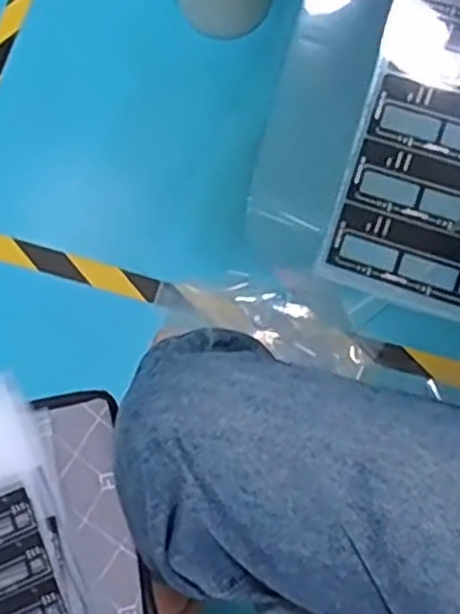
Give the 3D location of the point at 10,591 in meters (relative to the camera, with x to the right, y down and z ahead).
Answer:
(-0.165, 0.216, 0.596)

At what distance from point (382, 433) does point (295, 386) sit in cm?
6.3

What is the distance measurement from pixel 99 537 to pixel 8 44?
87.8 centimetres

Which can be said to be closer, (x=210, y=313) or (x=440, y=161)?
(x=440, y=161)

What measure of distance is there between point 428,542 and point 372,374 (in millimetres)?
550

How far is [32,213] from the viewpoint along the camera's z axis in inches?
46.26

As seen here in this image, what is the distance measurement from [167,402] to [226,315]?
59.4cm

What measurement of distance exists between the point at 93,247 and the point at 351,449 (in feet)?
2.53

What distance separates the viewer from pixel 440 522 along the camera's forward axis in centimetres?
44.5

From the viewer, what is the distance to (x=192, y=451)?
46.7 centimetres

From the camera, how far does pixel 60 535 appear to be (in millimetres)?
608

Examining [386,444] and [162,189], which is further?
[162,189]

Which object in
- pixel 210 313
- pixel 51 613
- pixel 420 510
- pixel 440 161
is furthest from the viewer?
pixel 210 313

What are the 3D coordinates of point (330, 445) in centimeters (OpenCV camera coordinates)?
(6.2, 8.5, 45.5)

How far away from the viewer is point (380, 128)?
394mm

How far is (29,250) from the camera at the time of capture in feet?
3.83

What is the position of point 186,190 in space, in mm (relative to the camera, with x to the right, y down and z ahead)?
(-63, -176, 1143)

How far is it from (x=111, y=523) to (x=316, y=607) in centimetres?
21.3

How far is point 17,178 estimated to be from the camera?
3.875ft

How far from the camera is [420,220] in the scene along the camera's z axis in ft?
1.28

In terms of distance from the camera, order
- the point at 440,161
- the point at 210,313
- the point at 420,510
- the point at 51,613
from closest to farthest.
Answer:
the point at 440,161
the point at 420,510
the point at 51,613
the point at 210,313

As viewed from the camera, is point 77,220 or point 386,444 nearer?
point 386,444

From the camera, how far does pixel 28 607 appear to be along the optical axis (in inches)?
23.41
